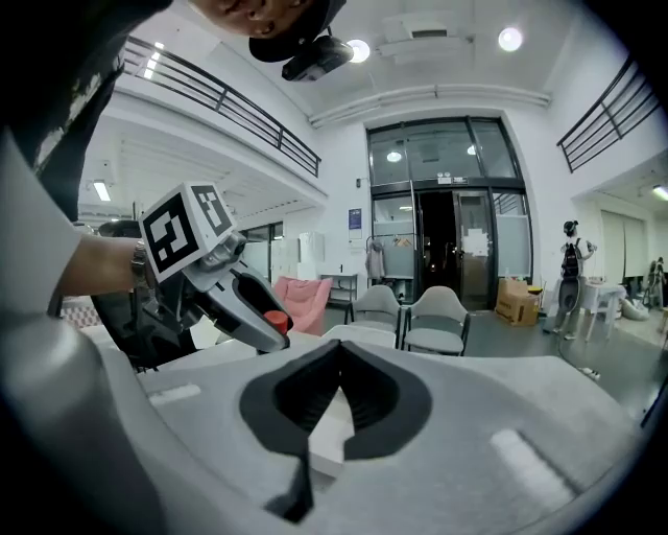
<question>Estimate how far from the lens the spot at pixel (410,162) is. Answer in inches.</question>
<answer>123.3 inches</answer>
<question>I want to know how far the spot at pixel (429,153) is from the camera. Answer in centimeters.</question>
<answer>292.7 centimeters</answer>
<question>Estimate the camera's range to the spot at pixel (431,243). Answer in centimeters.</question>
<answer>307.1 centimeters</answer>
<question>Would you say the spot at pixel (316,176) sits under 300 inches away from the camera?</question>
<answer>Yes</answer>
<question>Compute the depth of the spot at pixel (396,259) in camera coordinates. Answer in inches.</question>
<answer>131.3 inches</answer>
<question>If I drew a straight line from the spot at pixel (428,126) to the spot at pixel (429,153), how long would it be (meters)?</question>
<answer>0.824 meters</answer>
